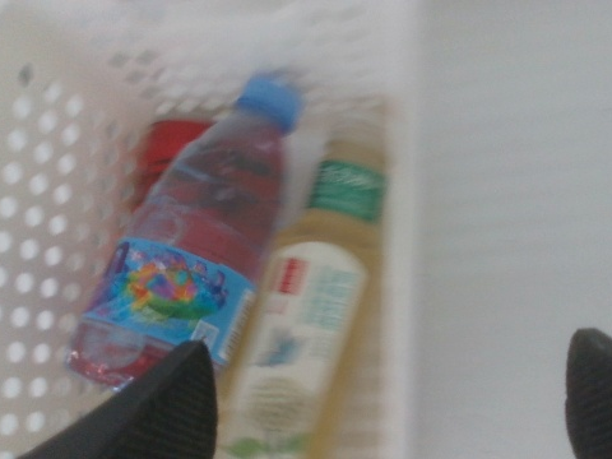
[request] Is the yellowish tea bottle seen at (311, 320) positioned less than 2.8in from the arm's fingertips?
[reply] no
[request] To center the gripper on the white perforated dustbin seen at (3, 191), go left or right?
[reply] left
